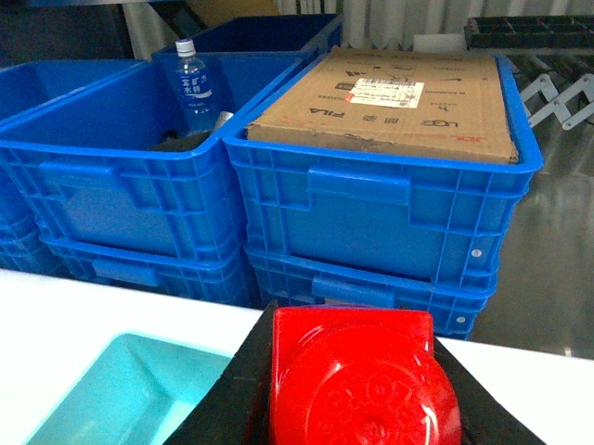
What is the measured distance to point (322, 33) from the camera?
83.9 centimetres

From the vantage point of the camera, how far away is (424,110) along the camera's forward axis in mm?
474

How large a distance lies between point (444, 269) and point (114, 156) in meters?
0.38

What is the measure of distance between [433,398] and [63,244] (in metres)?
0.60

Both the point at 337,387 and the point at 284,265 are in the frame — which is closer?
the point at 337,387

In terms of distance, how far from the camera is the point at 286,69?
0.71 metres

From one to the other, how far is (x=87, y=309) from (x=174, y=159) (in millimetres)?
269

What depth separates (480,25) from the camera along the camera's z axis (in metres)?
1.32

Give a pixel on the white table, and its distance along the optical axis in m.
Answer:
[83,296], 0.523 m

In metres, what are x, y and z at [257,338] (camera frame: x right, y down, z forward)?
(-0.009, 0.023, 0.077)

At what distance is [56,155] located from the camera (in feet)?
1.41

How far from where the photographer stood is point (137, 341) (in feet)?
1.12

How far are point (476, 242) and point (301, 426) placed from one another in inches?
14.66

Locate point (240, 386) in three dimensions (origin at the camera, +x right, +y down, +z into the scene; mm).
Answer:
(-11, 28, 66)

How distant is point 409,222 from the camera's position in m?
0.39

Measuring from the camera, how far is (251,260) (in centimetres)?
50.9

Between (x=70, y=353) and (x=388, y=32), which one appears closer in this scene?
(x=70, y=353)

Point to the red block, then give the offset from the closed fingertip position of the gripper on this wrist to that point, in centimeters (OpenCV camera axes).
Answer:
(357, 380), offset (0.0, 0.3, -3.8)

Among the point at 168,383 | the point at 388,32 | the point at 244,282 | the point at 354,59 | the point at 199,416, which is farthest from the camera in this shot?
the point at 388,32
